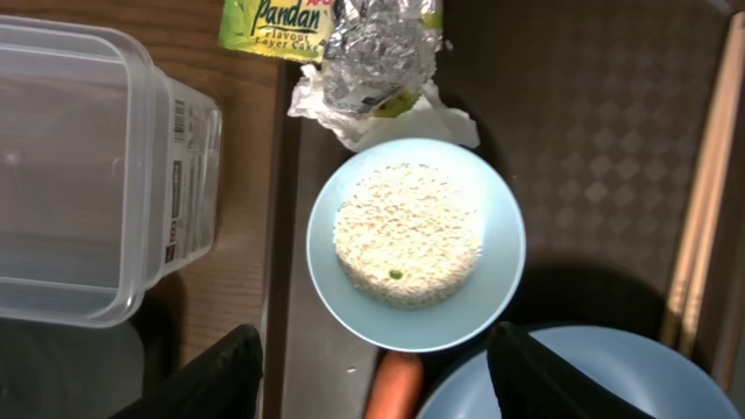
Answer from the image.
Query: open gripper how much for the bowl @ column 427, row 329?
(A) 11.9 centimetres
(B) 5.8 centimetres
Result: (A)
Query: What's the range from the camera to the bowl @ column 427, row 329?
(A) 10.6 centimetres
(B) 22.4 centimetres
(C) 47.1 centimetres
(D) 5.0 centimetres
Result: (B)
